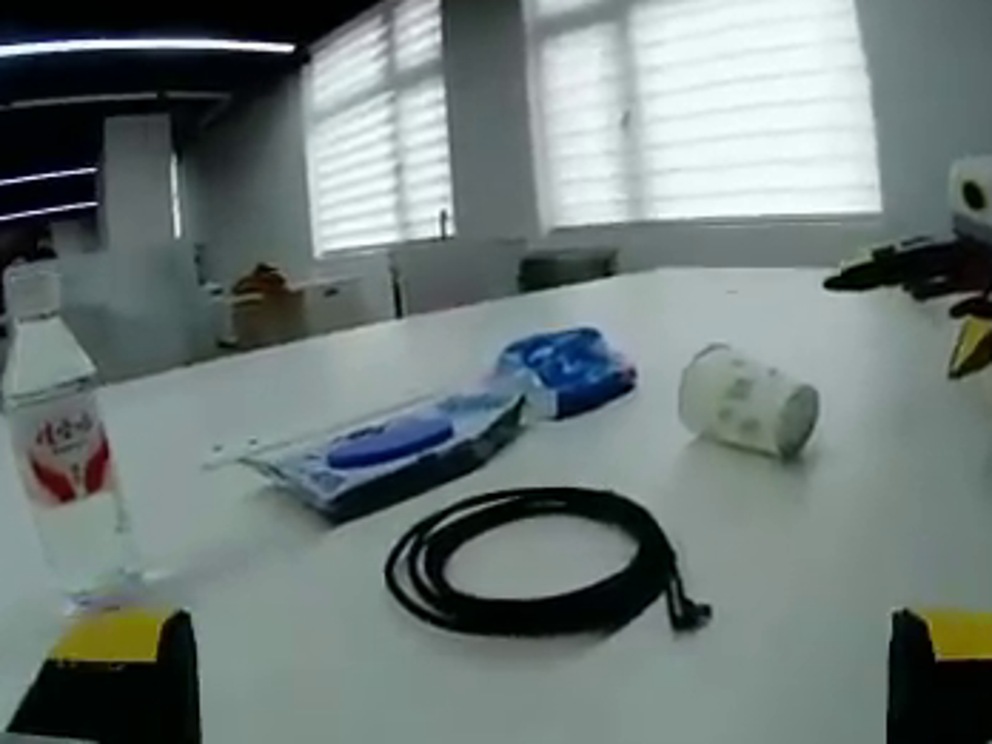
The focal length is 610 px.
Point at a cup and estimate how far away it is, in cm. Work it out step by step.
Pixel: (742, 400)
Opposite edges: (727, 443), (765, 367)
Span in the image = √((765 − 727)² + (443 − 367)²) = 85 px
True span ≈ 5.9 cm
Distance = focal length × true span / span in the image = 610 × 5.9 / 85 = 42.3 cm
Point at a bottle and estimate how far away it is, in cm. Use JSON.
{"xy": [49, 377], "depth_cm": 21.1}
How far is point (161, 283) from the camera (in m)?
1.06
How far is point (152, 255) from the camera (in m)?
1.05
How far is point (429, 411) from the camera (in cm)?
53.7
